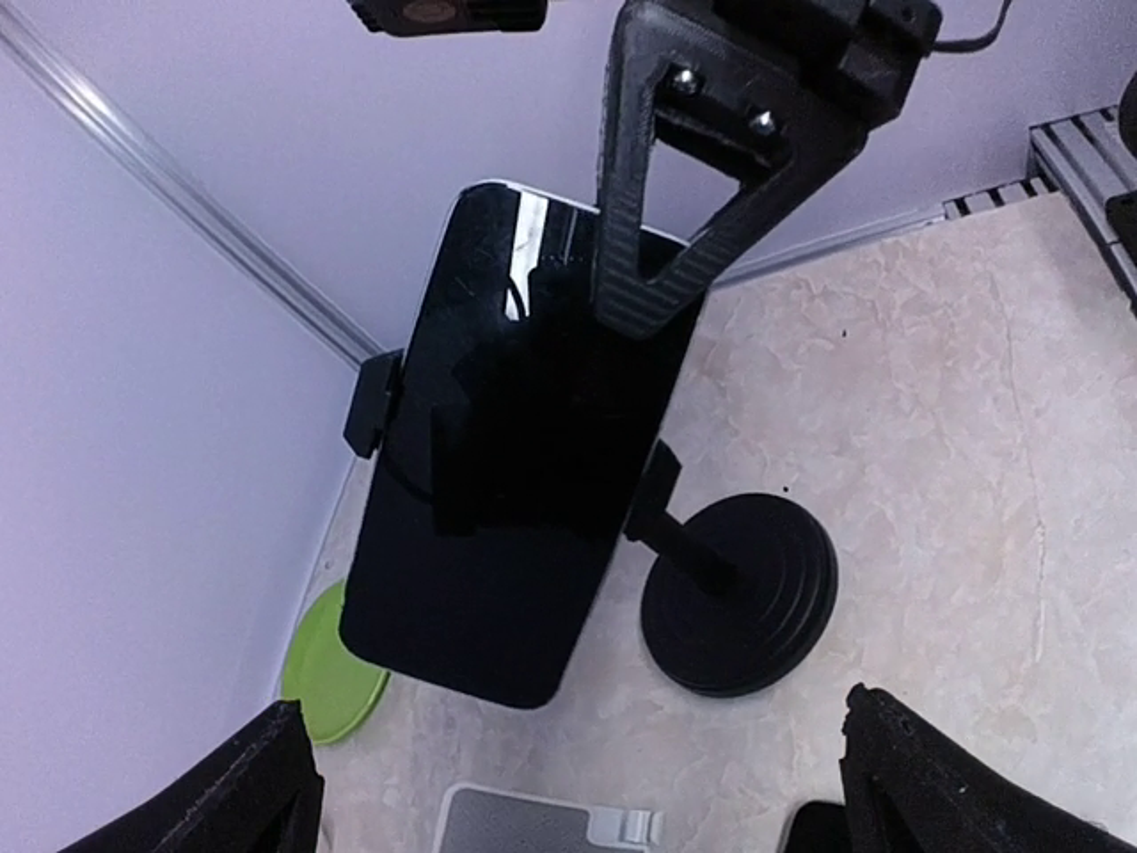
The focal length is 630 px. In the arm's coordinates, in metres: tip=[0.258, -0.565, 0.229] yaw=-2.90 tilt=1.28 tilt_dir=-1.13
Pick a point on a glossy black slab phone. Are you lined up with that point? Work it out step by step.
Glossy black slab phone: pixel (523, 427)
Spot straight below the gripper: (851, 814)
Gap right in the picture: about -0.017 m
Gap up in the picture: about 0.081 m
Picture right, in the arm's axes = (cos(yaw), sin(yaw)) = (cos(-2.90), sin(-2.90)) = (-0.971, -0.239)
Picture up, in the arm's axes = (-sin(yaw), cos(yaw)) = (0.239, -0.971)
Move = gap right * picture right + gap up * picture up = -0.017 * (-0.971, -0.239) + 0.081 * (0.239, -0.971) = (0.036, -0.075) m
Target = tip + move = (0.258, -0.565) + (0.036, -0.075) = (0.294, -0.640) m
Distance to move = sqrt(0.036^2 + (-0.075)^2) = 0.083 m
Lined up (within 0.02 m)? 0.083 >= 0.02, so no
